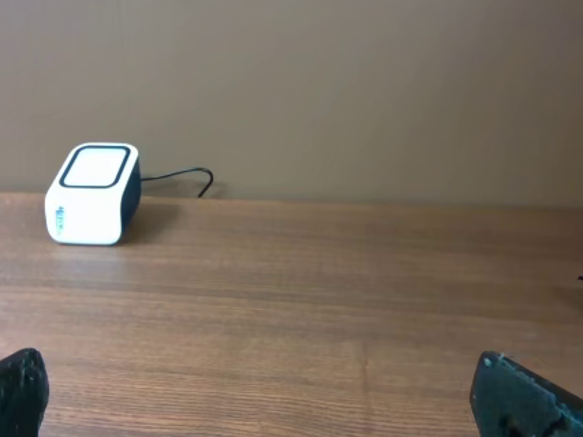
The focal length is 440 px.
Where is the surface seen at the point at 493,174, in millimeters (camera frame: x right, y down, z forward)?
(281, -62, 637)

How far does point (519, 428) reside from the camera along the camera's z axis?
0.083 meters

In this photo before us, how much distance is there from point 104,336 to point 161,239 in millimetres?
170

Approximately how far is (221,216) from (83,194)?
17.5 cm

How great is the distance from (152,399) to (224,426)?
0.191 ft

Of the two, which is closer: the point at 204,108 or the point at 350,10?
the point at 350,10

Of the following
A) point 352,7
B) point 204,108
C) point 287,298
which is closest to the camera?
point 287,298

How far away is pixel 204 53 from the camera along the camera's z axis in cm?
56.1

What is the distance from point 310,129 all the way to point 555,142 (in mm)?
329

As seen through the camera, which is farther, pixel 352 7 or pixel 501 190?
pixel 501 190

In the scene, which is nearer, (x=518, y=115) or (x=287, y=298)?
(x=287, y=298)

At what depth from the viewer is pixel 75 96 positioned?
0.584 meters

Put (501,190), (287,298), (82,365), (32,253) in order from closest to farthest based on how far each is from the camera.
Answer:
(82,365)
(287,298)
(32,253)
(501,190)

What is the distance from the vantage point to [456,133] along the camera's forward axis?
61.1 cm

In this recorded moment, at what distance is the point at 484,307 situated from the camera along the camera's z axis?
43.4cm

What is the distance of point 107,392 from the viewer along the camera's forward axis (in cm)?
31.7

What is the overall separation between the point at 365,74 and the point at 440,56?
0.310ft

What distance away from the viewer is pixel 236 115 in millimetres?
598

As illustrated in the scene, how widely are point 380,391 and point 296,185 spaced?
0.360 metres

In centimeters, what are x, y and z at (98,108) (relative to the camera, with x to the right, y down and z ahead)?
(-26.7, -15.3, 59.2)

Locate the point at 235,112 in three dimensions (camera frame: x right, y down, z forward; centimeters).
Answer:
(-7.7, -14.4, 59.6)

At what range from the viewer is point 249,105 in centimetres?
59.2

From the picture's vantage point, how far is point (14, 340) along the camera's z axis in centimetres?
35.9
